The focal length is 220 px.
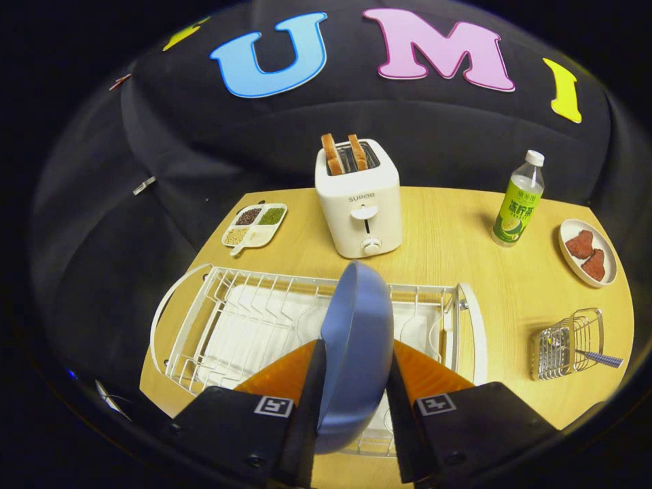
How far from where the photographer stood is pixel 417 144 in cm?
47.0

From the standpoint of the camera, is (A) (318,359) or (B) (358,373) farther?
(A) (318,359)

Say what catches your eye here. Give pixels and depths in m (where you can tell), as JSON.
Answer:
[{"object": "dish rack", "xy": [187, 319], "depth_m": 0.297}, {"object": "white toaster", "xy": [360, 200], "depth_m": 0.294}, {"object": "blue plate", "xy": [356, 339]}, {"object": "spoon", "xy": [598, 358]}, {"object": "bottle", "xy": [518, 200], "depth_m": 0.252}, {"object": "tabletop", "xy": [451, 238], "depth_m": 0.383}]

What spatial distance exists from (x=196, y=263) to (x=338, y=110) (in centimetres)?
57.1

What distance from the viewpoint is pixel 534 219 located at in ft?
1.135

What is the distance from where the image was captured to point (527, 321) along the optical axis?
0.222m

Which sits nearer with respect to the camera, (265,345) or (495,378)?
(495,378)

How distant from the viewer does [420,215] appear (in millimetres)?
446

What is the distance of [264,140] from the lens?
21.35 inches

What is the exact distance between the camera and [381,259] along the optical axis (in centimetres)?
39.3

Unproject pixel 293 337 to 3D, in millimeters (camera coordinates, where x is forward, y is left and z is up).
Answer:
(312, 54, -163)

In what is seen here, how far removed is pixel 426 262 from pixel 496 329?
7.26 inches

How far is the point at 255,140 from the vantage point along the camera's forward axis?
54.3 cm

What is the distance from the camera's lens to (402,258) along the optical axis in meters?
0.382

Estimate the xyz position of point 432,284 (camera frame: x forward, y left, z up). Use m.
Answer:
(0.330, -0.174, -0.075)

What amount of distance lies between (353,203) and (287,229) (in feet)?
0.817

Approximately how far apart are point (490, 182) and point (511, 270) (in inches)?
14.05

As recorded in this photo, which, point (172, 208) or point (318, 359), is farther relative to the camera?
point (172, 208)
